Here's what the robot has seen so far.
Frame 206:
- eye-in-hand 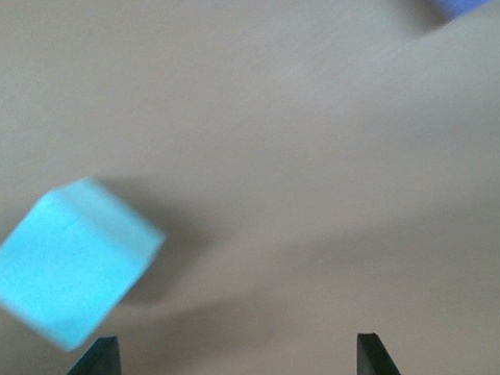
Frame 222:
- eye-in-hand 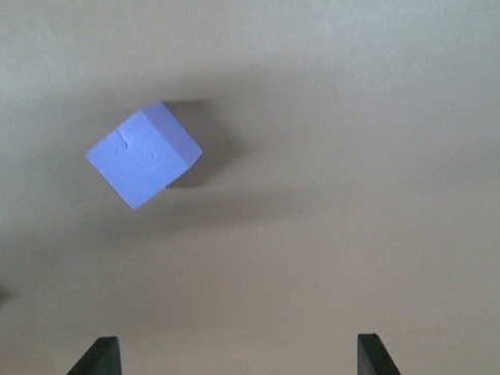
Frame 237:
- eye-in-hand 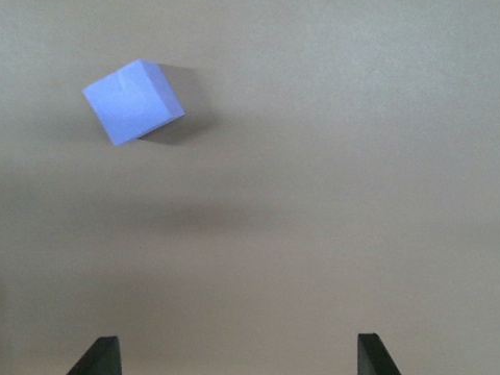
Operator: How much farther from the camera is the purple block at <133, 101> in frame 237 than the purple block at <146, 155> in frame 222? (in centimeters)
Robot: 5.5 centimeters.
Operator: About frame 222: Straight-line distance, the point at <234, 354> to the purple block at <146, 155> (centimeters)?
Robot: 25.8 centimeters.
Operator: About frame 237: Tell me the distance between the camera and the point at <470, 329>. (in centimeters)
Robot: 47.2 centimeters.
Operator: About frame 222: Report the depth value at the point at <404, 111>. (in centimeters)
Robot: 35.2 centimeters.
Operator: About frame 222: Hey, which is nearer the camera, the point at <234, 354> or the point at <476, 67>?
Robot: The point at <476, 67>.
